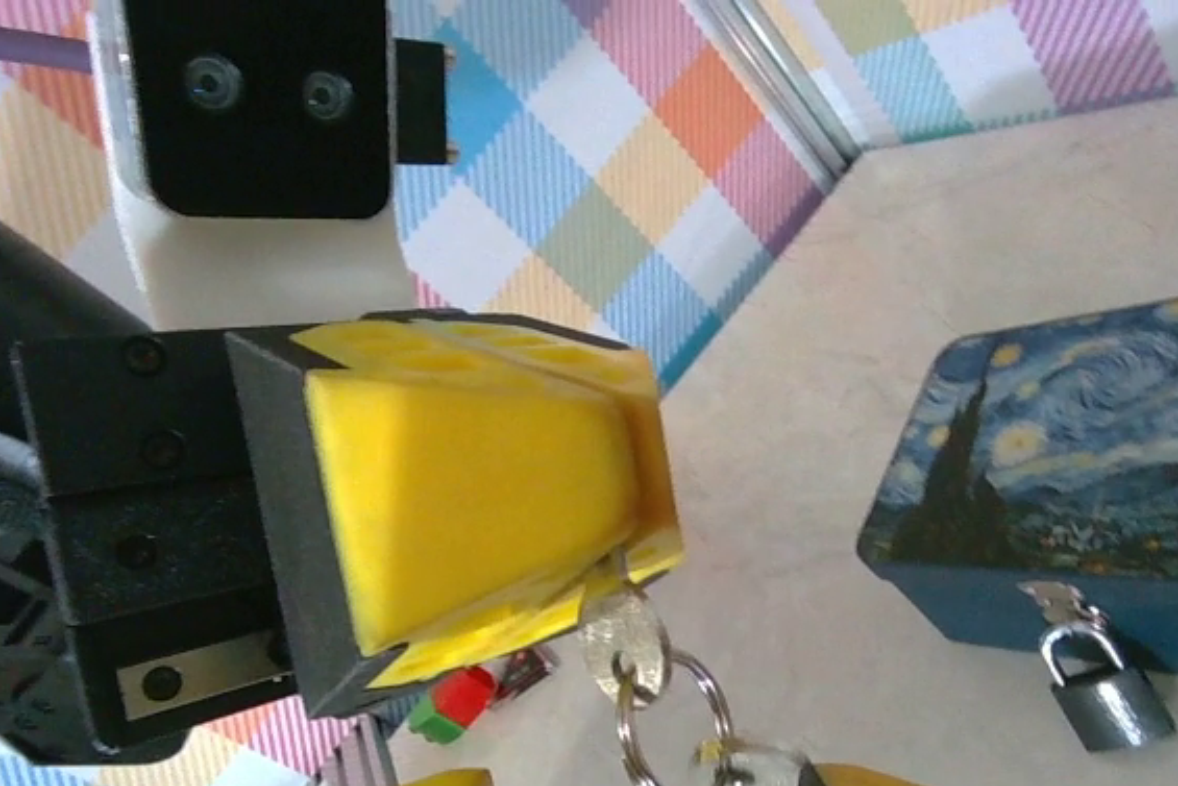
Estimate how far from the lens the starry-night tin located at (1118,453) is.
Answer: It's about 294 millimeters away.
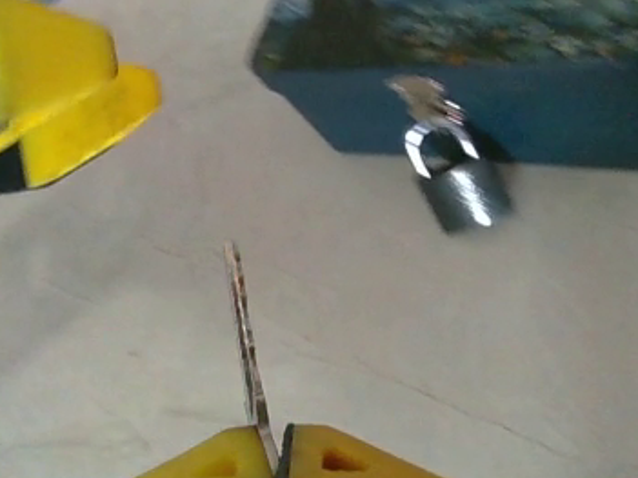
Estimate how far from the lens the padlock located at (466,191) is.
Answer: It's about 292 millimeters away.
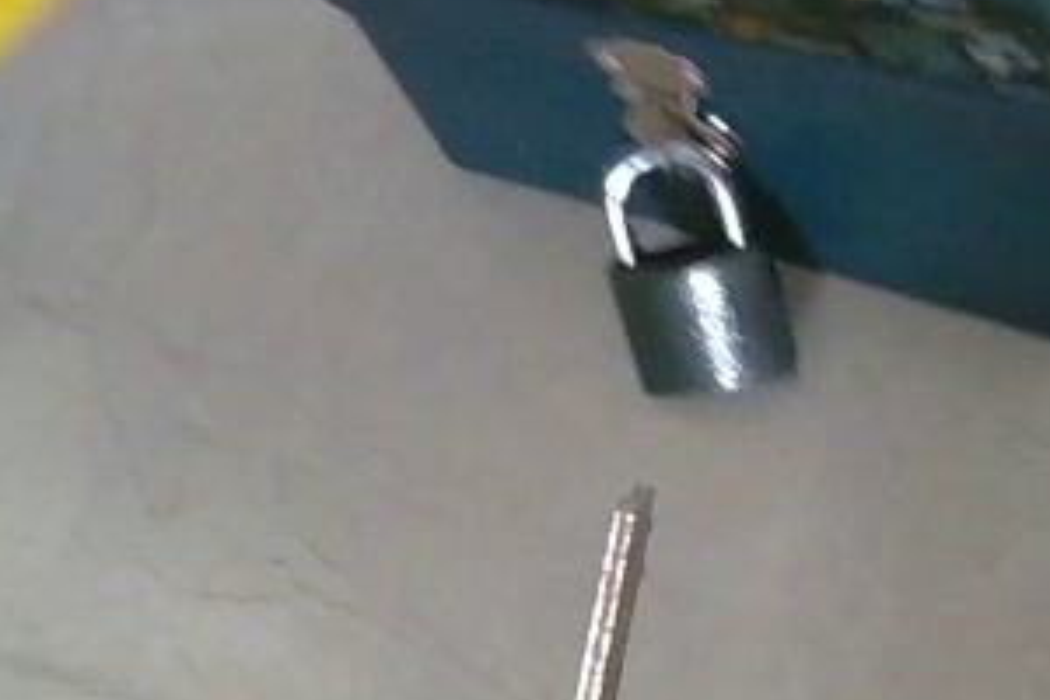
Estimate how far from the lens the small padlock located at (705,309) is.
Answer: It's about 261 millimeters away.
